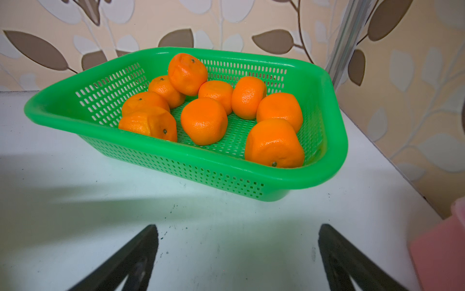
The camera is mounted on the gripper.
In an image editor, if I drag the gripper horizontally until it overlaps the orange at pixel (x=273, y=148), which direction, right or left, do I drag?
Right
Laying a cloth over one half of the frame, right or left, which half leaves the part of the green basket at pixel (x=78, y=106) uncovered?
Right
